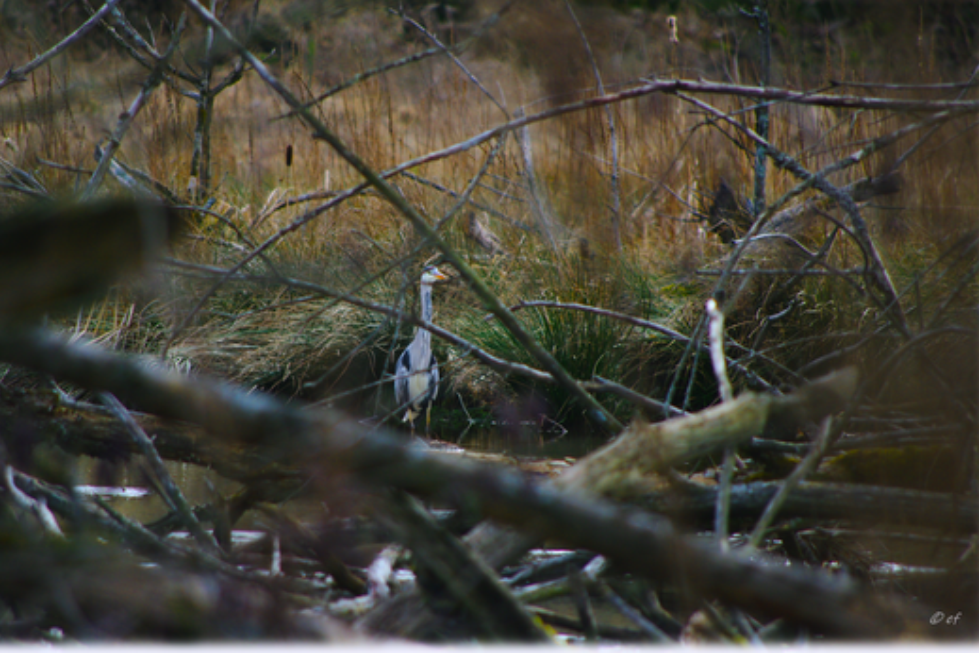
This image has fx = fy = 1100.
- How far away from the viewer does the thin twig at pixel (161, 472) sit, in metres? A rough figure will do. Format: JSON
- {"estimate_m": 4.27}
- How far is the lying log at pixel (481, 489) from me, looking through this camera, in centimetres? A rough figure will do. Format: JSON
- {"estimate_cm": 325}
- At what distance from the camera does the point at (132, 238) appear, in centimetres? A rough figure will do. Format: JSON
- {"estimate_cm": 299}
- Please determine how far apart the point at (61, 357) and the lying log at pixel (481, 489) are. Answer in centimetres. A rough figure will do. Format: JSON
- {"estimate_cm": 129}
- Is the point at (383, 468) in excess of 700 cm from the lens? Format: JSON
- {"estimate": false}
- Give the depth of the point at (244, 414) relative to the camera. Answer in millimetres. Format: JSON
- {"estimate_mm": 3264}
